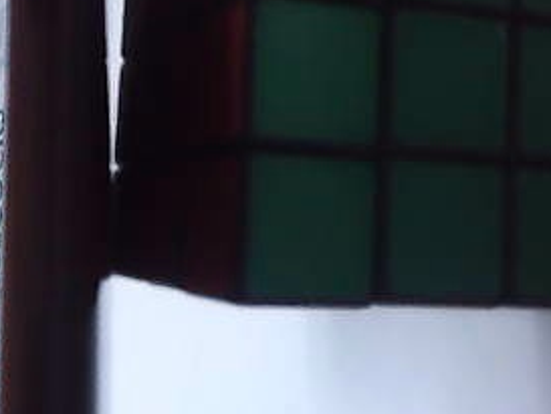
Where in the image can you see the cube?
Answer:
(402, 73)
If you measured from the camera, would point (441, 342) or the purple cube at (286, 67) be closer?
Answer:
I don't see any purple cube in this image.
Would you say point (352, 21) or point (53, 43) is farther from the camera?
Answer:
point (352, 21)
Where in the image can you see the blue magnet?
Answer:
I don't see a blue magnet.
